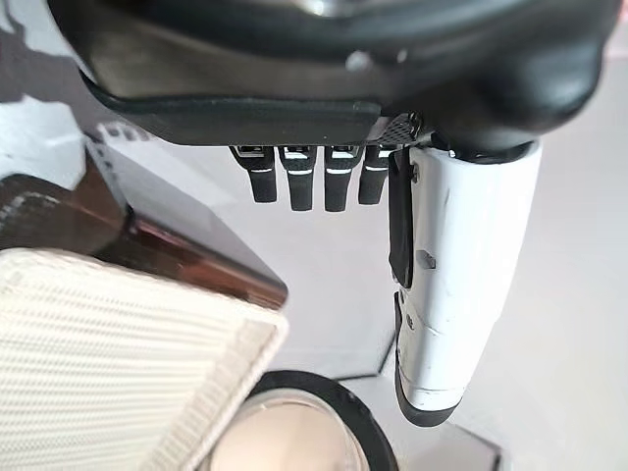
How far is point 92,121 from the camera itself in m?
0.56

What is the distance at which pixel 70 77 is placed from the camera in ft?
1.72
